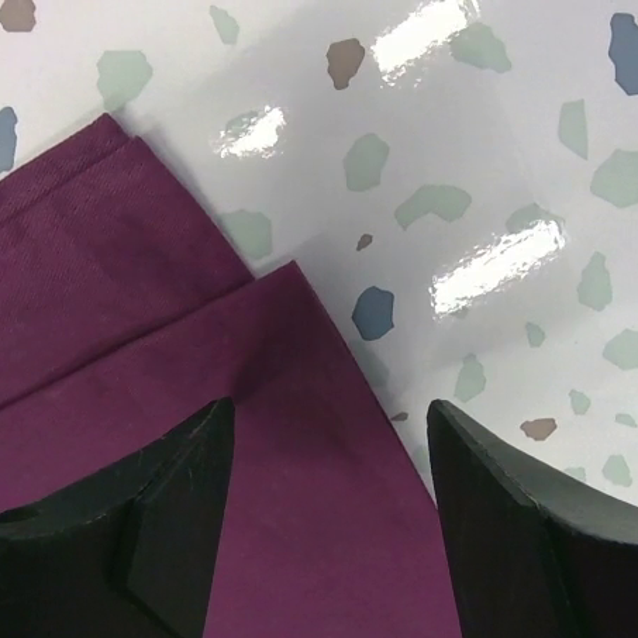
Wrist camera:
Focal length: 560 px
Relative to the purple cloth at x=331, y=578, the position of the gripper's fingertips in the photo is higher.
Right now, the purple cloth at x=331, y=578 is 0.08 m from the gripper tips.
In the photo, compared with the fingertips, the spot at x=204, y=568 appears lower.
